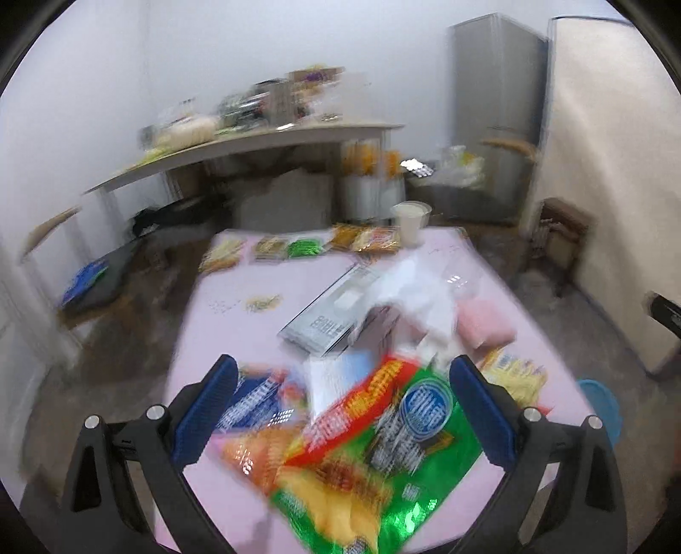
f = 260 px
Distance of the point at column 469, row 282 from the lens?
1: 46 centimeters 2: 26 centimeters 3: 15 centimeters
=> 1
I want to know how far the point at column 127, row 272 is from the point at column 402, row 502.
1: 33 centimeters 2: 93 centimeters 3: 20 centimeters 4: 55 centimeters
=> 2
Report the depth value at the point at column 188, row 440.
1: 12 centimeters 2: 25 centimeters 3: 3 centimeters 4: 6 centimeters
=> 4
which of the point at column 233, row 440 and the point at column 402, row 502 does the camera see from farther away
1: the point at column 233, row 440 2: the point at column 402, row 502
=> 1
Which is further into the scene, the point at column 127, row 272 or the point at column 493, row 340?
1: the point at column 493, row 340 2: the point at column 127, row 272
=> 2
